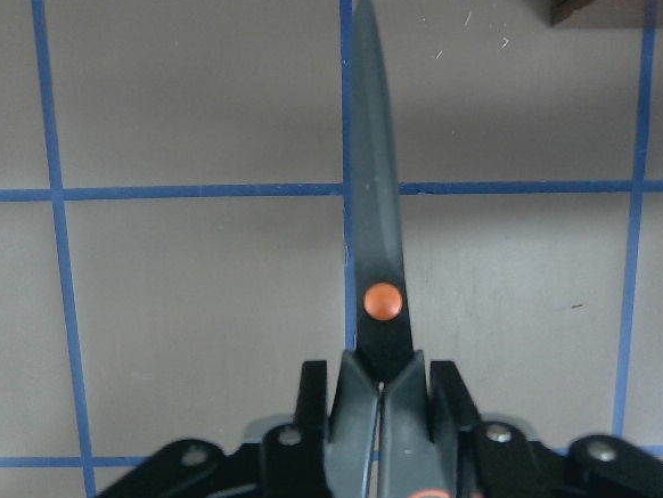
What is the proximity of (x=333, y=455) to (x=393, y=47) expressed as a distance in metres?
0.36

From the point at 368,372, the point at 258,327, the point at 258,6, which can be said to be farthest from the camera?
the point at 258,327

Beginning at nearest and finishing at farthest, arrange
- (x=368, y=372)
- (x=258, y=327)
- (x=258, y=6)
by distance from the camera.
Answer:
(x=368, y=372), (x=258, y=6), (x=258, y=327)

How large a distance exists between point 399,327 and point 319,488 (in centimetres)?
5.5

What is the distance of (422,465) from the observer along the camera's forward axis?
14.1cm

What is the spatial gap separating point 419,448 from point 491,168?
335mm

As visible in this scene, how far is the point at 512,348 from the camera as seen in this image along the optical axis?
1.499 feet

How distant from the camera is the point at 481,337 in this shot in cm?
45.5

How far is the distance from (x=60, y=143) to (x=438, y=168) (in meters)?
0.31

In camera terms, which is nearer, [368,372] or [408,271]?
[368,372]

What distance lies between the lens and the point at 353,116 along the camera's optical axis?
0.458 feet

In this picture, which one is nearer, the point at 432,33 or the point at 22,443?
the point at 432,33

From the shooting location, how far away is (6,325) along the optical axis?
45.9 centimetres

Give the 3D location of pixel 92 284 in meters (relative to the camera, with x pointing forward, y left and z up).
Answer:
(0.453, 0.203, -0.030)

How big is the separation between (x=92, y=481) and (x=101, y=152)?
0.30 m

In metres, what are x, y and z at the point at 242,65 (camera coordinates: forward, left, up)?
(0.422, 0.072, 0.147)

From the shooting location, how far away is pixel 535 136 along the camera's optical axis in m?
0.43

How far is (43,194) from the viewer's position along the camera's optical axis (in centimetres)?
44.0

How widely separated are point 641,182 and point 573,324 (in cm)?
13.1

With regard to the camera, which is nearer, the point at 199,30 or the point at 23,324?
the point at 199,30

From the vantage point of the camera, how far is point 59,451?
0.48 meters

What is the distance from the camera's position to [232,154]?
1.421ft

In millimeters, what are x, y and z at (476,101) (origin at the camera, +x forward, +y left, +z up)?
(425, -118, 120)
